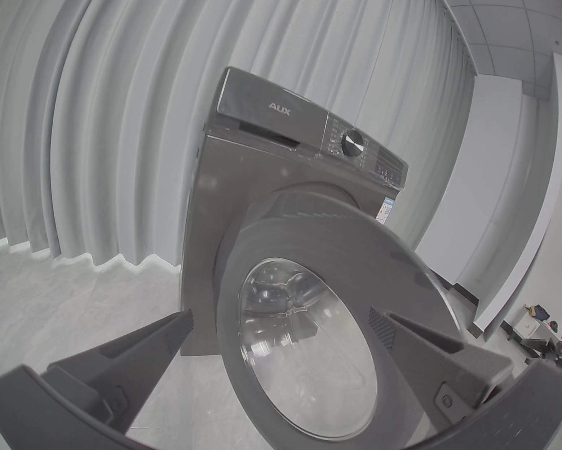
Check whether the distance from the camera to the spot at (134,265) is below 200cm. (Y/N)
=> Y
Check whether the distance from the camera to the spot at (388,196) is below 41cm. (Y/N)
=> N
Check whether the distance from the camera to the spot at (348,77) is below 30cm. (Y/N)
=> N
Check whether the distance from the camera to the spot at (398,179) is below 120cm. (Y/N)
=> Y
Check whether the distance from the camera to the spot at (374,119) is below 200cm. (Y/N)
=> Y
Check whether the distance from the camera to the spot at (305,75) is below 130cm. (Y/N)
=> Y
